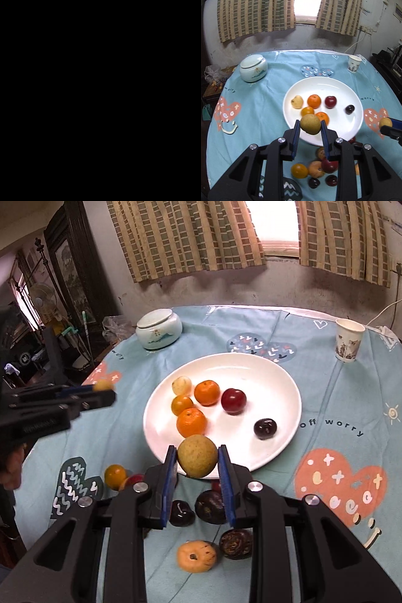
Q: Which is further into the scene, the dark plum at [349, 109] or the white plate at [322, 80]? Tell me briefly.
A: Looks like the white plate.
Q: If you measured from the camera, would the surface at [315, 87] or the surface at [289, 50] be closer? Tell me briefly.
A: the surface at [315, 87]
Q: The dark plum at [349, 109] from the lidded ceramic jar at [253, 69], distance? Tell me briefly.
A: 14.8 inches or so.
